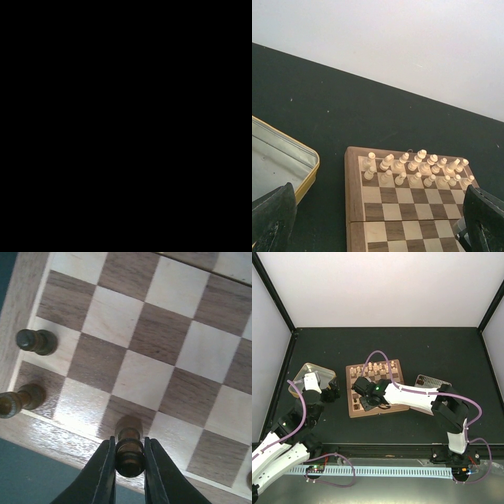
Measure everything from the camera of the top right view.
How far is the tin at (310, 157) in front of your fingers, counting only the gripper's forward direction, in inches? 8.3 in.
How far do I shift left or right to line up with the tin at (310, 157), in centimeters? Left by 11.7 cm.
